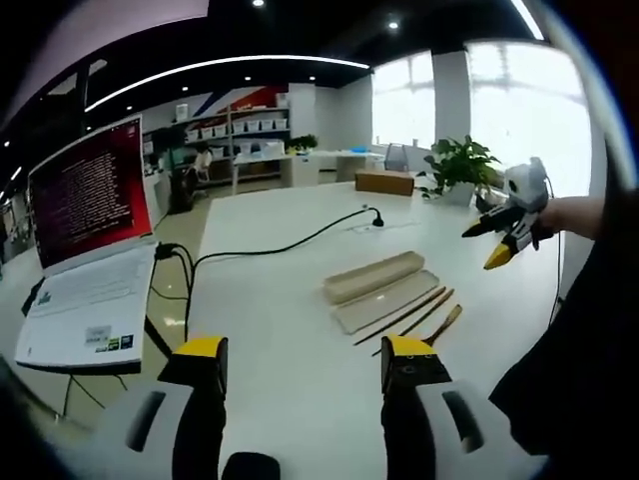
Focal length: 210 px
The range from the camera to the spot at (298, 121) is 509.9 centimetres.
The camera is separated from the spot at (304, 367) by 25.0 centimetres.
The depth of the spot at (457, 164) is 82.2 centimetres.
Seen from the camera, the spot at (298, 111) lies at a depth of 497.8 centimetres.
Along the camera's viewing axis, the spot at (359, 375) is 23.4 centimetres out.
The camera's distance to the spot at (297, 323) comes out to 32.2 centimetres.
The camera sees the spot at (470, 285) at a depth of 36.7 centimetres.
